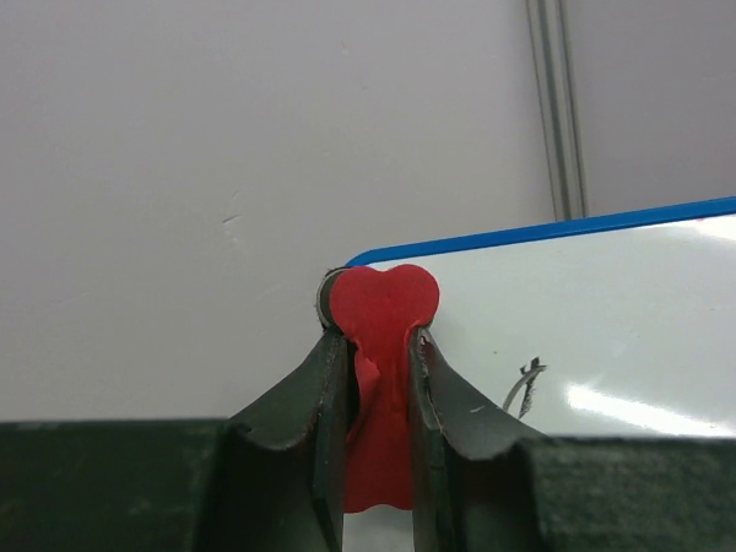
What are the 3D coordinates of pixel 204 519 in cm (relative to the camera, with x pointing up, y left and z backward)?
(-1.9, 1.3, -3.8)

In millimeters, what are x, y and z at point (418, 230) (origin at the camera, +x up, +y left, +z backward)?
(40, -44, -415)

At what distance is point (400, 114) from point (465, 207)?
0.389ft

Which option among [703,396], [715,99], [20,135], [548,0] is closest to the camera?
[703,396]

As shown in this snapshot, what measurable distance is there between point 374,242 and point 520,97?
0.909ft

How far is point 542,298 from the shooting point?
0.15 m

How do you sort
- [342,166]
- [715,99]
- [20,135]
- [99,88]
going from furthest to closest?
[715,99] → [342,166] → [99,88] → [20,135]

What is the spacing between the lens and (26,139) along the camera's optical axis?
21.5 centimetres

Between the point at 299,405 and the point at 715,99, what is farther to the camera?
the point at 715,99

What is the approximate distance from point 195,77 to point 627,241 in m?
0.24

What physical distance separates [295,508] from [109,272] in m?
0.22

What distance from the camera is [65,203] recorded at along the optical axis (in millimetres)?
228

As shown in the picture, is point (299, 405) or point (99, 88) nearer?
point (299, 405)

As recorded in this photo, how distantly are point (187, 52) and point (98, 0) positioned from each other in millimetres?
45

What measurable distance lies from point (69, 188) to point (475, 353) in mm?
204

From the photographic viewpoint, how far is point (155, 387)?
26.4 cm

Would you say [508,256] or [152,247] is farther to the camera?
[152,247]

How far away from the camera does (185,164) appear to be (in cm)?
26.8

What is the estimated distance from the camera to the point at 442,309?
0.16m

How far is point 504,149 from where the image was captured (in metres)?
0.51

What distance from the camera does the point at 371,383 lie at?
129 millimetres

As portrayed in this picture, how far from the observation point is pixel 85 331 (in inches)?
9.36

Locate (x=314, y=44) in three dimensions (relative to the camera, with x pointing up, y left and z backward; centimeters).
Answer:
(15.7, 3.6, -32.4)
